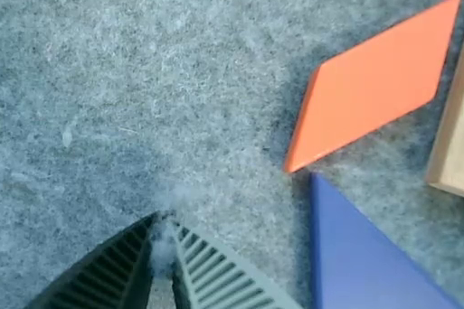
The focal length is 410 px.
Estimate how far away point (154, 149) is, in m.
0.134
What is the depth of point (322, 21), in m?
0.133
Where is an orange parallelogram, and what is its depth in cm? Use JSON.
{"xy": [386, 77], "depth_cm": 12.1}
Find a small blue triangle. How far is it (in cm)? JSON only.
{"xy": [370, 289], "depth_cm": 11.7}
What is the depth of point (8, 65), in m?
0.139
